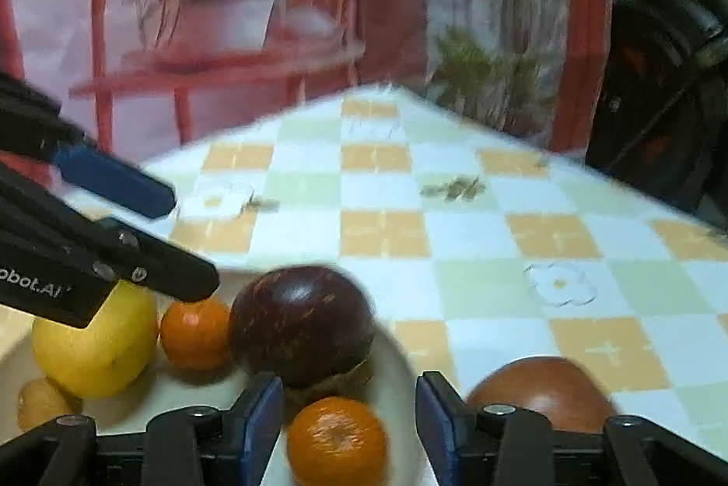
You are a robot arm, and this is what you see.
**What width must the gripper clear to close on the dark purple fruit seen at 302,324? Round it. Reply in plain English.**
6cm wide.

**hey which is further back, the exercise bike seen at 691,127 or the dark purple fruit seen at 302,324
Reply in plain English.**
It would be the exercise bike.

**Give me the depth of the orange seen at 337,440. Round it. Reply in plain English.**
Estimated at 19cm.

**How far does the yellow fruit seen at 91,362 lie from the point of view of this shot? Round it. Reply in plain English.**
The camera is 22cm from the yellow fruit seen at 91,362.

